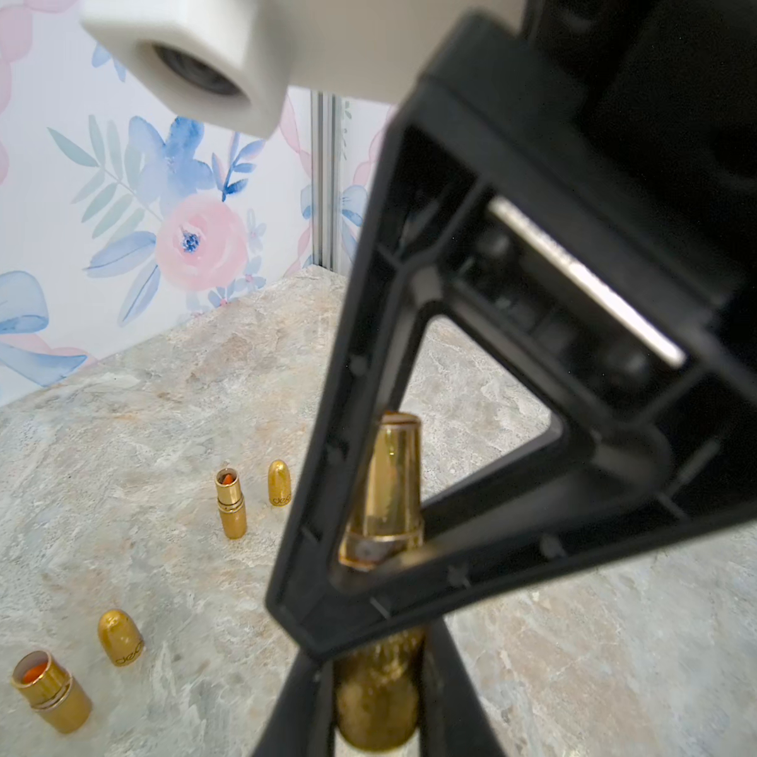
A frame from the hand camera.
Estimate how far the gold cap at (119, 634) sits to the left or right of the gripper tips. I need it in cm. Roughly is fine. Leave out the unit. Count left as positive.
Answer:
+15
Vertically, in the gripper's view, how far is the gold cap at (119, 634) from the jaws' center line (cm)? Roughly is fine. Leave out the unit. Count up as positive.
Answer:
-15
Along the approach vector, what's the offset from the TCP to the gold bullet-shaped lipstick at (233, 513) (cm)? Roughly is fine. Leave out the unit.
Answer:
18
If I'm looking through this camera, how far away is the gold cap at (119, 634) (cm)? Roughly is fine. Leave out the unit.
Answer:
25
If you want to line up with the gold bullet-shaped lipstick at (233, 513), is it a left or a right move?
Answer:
left
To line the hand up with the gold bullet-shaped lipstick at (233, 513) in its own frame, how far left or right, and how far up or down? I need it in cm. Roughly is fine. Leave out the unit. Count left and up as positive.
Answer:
[+11, -14]
